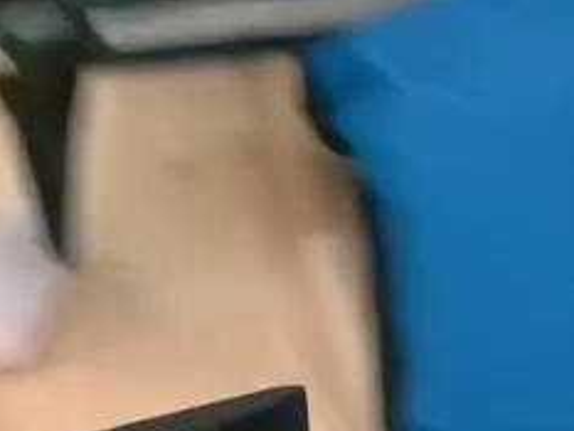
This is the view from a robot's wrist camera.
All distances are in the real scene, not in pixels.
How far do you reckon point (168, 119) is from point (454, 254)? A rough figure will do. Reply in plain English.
About 0.21 m apart.

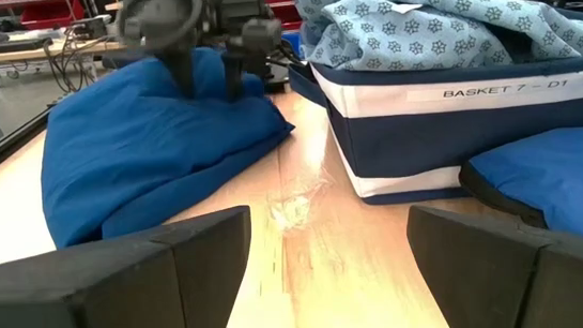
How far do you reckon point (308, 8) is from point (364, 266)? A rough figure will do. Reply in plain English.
About 0.20 m apart.

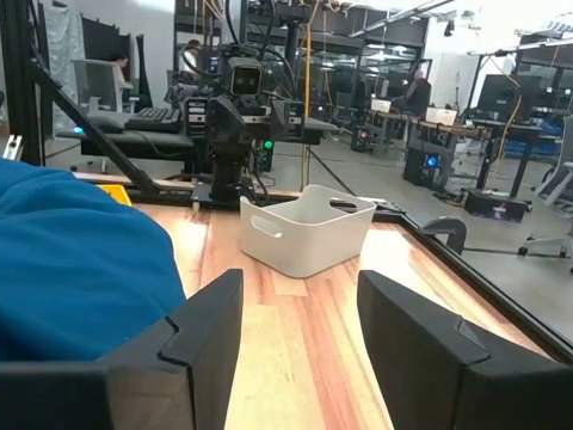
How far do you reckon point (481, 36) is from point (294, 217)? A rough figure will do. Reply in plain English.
About 5.15 m apart.

